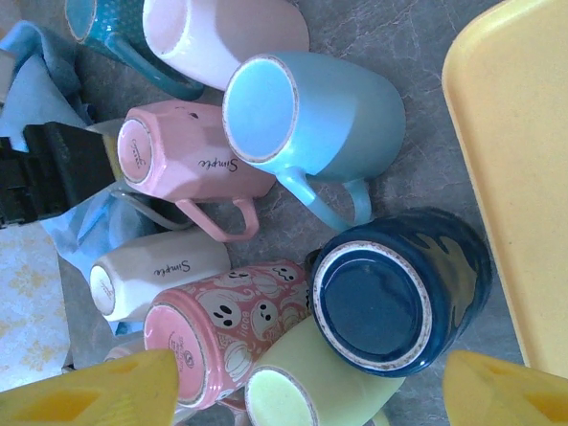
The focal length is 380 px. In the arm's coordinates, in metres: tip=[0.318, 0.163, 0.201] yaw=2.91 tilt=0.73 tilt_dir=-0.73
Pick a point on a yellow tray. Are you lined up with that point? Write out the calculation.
Yellow tray: at (529, 69)
Spot straight below the gripper: (464, 269)
Offset right in the image ≈ 0.016 m
Offset up in the image ≈ 0.107 m
Image right, in the arm's axes = (cos(yaw), sin(yaw)) = (cos(2.91), sin(2.91)) = (-0.973, 0.230)
Image up, in the arm's axes = (-sin(yaw), cos(yaw)) = (-0.230, -0.973)
Move = offset right × image right + offset up × image up = 0.016 × (-0.973, 0.230) + 0.107 × (-0.230, -0.973) = (-0.040, -0.100) m
Target = tip + move = (0.318, 0.163) + (-0.040, -0.100) = (0.278, 0.063) m
Length of the move = √((-0.040)² + (-0.100)²) = 0.108 m
Lined up (within 0.02 m)? 0.108 ≥ 0.02, so no
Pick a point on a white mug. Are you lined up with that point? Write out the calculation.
White mug: at (203, 37)
Spot straight below the gripper: (464, 269)
Offset right in the image ≈ -0.154 m
Offset up in the image ≈ 0.135 m
Image right, in the arm's axes = (cos(yaw), sin(yaw)) = (cos(2.91), sin(2.91)) = (-0.973, 0.230)
Image up, in the arm's axes = (-sin(yaw), cos(yaw)) = (-0.230, -0.973)
Move = offset right × image right + offset up × image up = -0.154 × (-0.973, 0.230) + 0.135 × (-0.230, -0.973) = (0.119, -0.167) m
Target = tip + move = (0.318, 0.163) + (0.119, -0.167) = (0.437, -0.004) m
Length of the move = √(0.119² + (-0.167)²) = 0.205 m
Lined up (within 0.02 m)? 0.205 ≥ 0.02, so no
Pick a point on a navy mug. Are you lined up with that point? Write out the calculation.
Navy mug: at (400, 282)
Spot straight below the gripper: (464, 269)
Offset right in the image ≈ -0.022 m
Offset up in the image ≈ -0.005 m
Image right, in the arm's axes = (cos(yaw), sin(yaw)) = (cos(2.91), sin(2.91)) = (-0.973, 0.230)
Image up, in the arm's axes = (-sin(yaw), cos(yaw)) = (-0.230, -0.973)
Move = offset right × image right + offset up × image up = -0.022 × (-0.973, 0.230) + (-0.005) × (-0.230, -0.973) = (0.023, 0.000) m
Target = tip + move = (0.318, 0.163) + (0.023, 0.000) = (0.341, 0.163) m
Length of the move = √(0.023² + 0.000²) = 0.023 m
Lined up (within 0.02 m)? 0.023 ≥ 0.02, so no
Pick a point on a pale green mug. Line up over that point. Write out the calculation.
Pale green mug: at (307, 399)
Spot straight below the gripper: (464, 269)
Offset right in the image ≈ -0.067 m
Offset up in the image ≈ -0.076 m
Image right, in the arm's axes = (cos(yaw), sin(yaw)) = (cos(2.91), sin(2.91)) = (-0.973, 0.230)
Image up, in the arm's axes = (-sin(yaw), cos(yaw)) = (-0.230, -0.973)
Move = offset right × image right + offset up × image up = -0.067 × (-0.973, 0.230) + (-0.076) × (-0.230, -0.973) = (0.083, 0.059) m
Target = tip + move = (0.318, 0.163) + (0.083, 0.059) = (0.401, 0.222) m
Length of the move = √(0.083² + 0.059²) = 0.102 m
Lined up before the move (within 0.02 m)? 0.102 ≥ 0.02, so no
